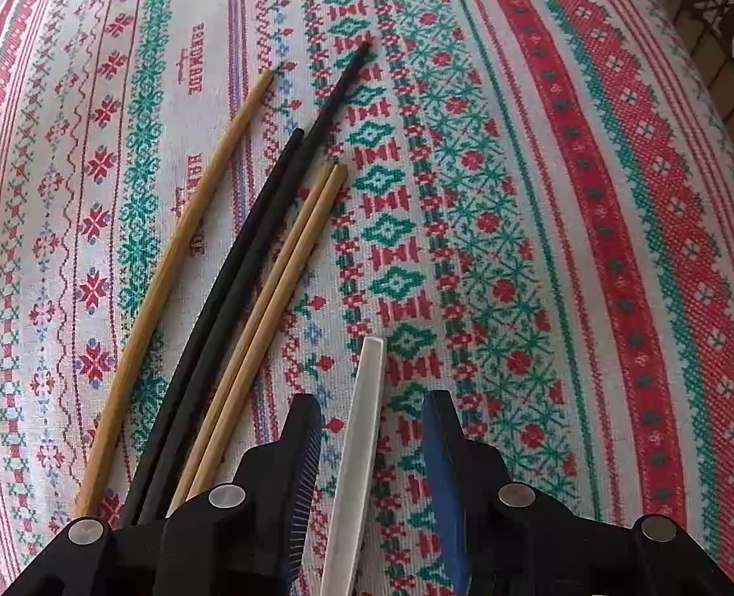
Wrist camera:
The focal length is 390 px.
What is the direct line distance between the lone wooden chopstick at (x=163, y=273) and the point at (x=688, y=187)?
Around 18.7 centimetres.
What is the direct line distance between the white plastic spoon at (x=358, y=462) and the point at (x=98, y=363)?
Around 10.6 centimetres.
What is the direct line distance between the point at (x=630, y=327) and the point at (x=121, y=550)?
Around 14.4 centimetres.
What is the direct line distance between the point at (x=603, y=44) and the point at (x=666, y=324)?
Around 11.0 centimetres.
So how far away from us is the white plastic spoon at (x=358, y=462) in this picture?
13.6 centimetres, roughly.
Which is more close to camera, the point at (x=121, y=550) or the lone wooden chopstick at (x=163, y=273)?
The point at (x=121, y=550), I think.
